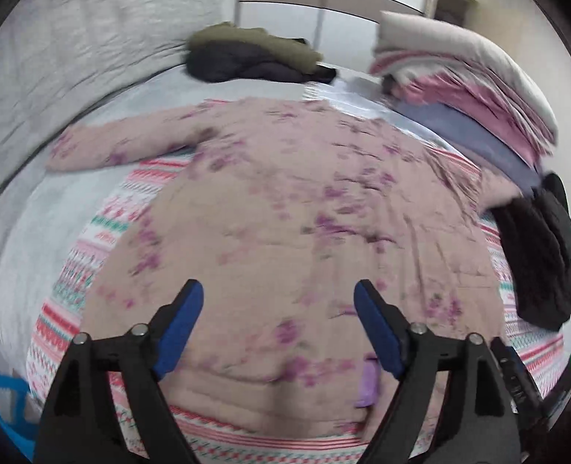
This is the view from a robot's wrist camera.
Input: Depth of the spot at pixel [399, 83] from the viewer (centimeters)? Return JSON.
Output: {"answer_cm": 53.0}
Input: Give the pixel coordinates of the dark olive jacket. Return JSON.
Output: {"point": [249, 58]}
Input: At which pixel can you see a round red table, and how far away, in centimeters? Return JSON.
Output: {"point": null, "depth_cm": null}
